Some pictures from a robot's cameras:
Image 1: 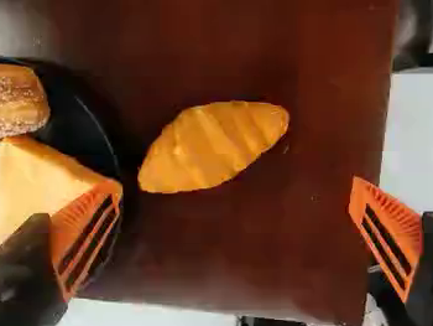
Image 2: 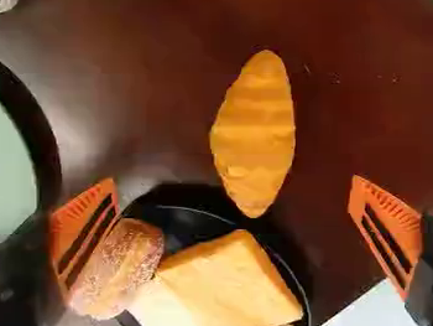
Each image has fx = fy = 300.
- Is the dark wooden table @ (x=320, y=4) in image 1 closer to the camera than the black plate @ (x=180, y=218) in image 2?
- Yes.
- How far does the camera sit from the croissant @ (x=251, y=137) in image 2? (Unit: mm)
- 217 millimetres.
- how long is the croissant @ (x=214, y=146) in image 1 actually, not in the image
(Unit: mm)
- 114 millimetres.
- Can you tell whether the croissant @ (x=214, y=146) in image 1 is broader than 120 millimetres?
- No.
